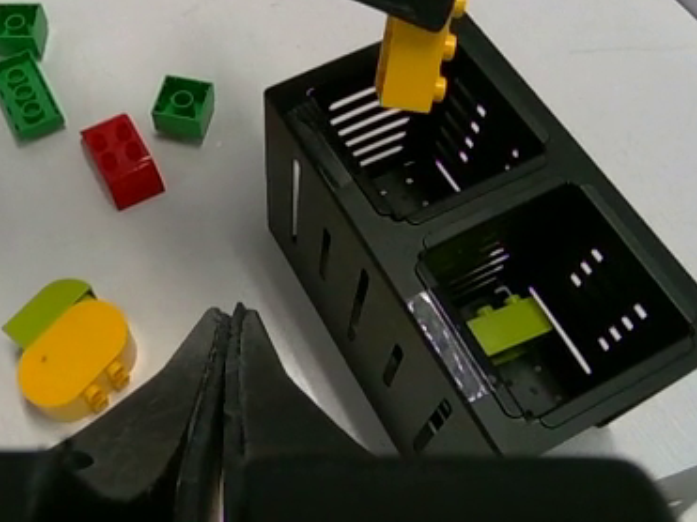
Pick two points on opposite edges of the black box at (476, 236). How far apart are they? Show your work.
Actual size ≈ 18.5 cm
Edges: (366, 49), (588, 426)
Size in the image = √((588 - 366)² + (426 - 49)²) = 438 px
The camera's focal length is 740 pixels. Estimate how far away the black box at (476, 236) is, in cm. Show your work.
Distance from the camera = focal length · actual size / size in the image = 740 · 18.5 / 438 = 31.3 cm
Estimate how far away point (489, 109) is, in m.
0.339
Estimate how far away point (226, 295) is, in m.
0.425
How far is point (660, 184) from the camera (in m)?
0.454
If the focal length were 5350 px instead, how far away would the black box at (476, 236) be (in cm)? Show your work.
Distance from the camera = focal length · actual size / size in the image = 5350 · 18.5 / 438 = 226.0 cm
